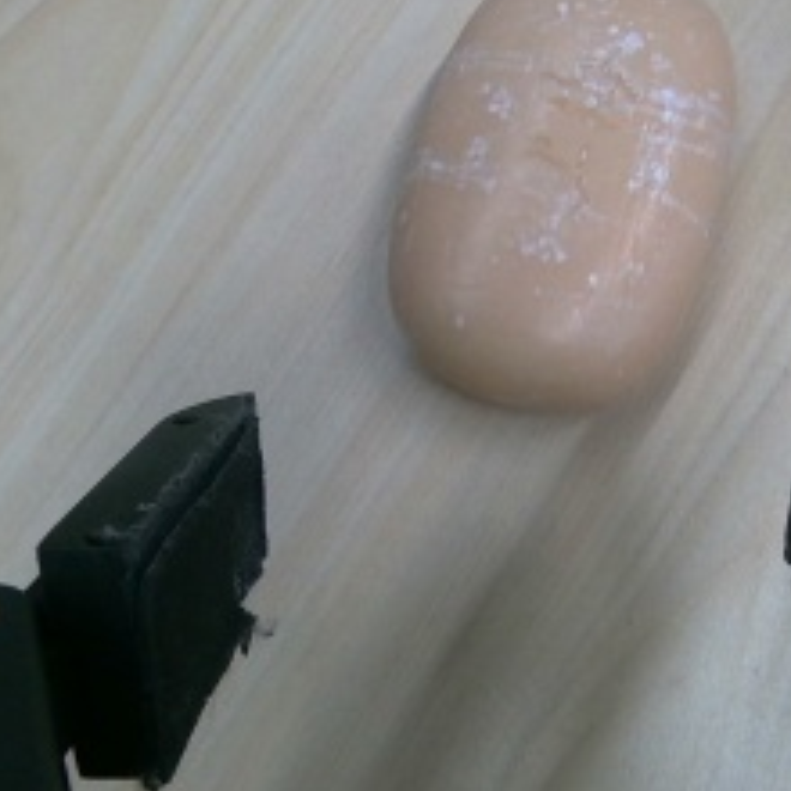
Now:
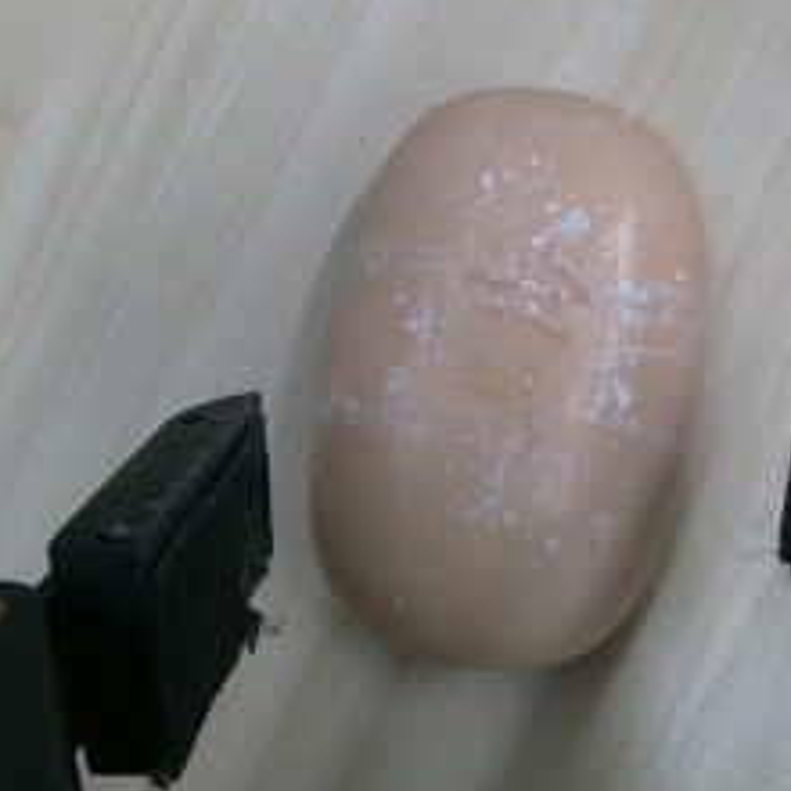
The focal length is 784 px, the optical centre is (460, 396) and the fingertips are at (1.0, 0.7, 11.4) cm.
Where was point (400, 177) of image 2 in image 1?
[492, 6]
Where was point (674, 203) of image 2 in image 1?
[712, 41]
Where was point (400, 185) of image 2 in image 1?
[492, 11]
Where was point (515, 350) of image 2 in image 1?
[575, 130]
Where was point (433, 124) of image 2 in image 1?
out of view
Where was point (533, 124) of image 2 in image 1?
out of view
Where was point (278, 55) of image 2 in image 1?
out of view
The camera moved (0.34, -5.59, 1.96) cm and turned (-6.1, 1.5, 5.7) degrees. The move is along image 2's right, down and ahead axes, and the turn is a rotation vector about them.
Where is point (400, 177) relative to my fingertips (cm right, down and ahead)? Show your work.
Match in image 1: (492, 6)
Lens distortion: small
Without the rotation = (492, 6) rotated by (6.1, -1.5, -5.7) degrees = (427, -105)
Shift in y = -105 − 177 = -282 px
Pixels from centre = -105 − 396 = -501 px
Depth = (focal length × move down − pixels from centre × move ahead) / shift = (784 × (-5.59) − (-501) × 1.96) / (-282) = (-4382.56 − (-981.96)) / (-282) = -3400.6 / (-282) = 12.1 cm
Right of the camera = (x − centre x) × depth / focal length = (400 − 460) × 12.1 / 784 = -0.9 cm
Down from the camera = (y − centre y) × depth / focal length = (177 − 396) × 12.1 / 784 = -3.4 cm
From the fingertips = (right, down, depth) − fingertips = (-0.9, -3.4, 12.1) − (1.0, 0.7, 11.4) = (-1.9, -4.1, 0.7) cm
Is that point where the fingertips would close? no
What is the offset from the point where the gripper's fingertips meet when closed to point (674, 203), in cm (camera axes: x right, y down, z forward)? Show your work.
Match in image 1: (712, 41)
Lens distortion: small
Without the rotation = (712, 41) rotated by (6.1, -1.5, -5.7) degrees = (661, -86)
Shift in y = -86 − 203 = -289 px
Pixels from centre = -86 − 396 = -482 px
Depth = (focal length × move down − pixels from centre × move ahead) / shift = (784 × (-5.59) − (-482) × 1.96) / (-289) = (-4382.56 − (-944.72)) / (-289) = -3437.84 / (-289) = 11.9 cm
Right of the camera = (x − centre x) × depth / focal length = (674 − 460) × 11.9 / 784 = 3.2 cm
Down from the camera = (y − centre y) × depth / focal length = (203 − 396) × 11.9 / 784 = -2.9 cm
From the fingertips = (right, down, depth) − fingertips = (3.2, -2.9, 11.9) − (1.0, 0.7, 11.4) = (2.2, -3.6, 0.5) cm
Is that point where the fingertips would close? no
